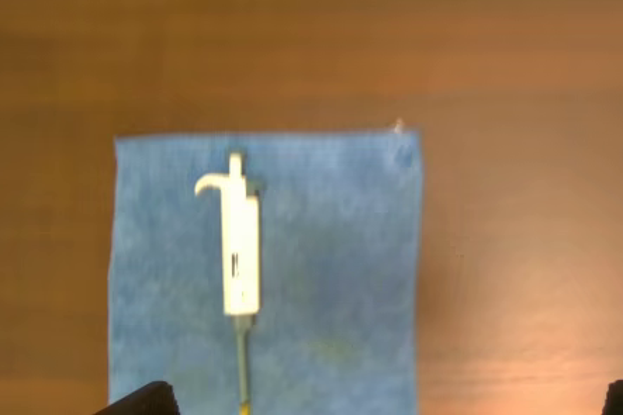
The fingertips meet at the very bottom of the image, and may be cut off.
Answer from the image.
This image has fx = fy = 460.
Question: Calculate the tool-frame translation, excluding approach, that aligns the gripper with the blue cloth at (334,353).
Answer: 2.2 inches to the left and 7.6 inches down

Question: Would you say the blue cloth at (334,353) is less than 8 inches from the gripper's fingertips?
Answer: nope

